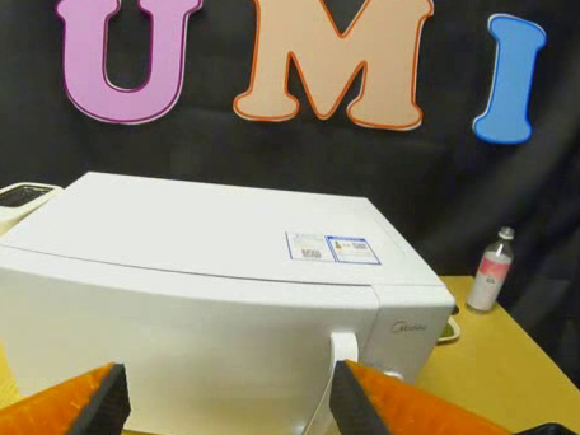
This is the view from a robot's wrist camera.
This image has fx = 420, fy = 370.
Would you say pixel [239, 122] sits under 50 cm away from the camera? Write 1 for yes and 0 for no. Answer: 0
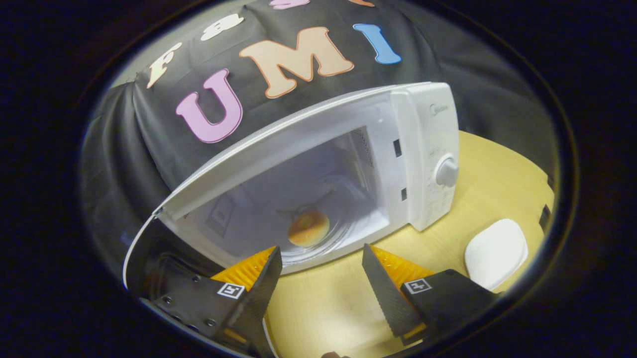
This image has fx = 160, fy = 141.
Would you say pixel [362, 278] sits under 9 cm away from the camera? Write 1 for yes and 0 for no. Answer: 0
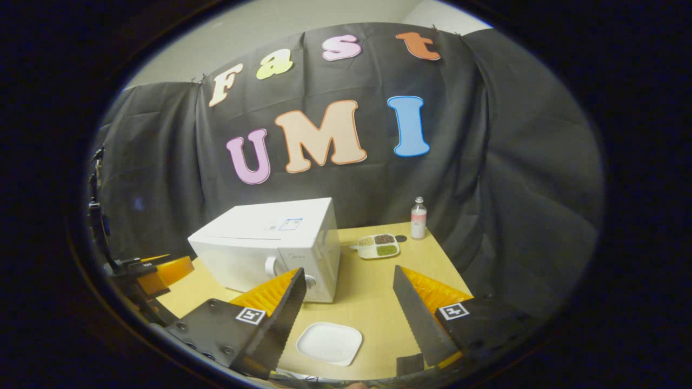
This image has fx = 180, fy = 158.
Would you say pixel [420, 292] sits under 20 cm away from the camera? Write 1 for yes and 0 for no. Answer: 1
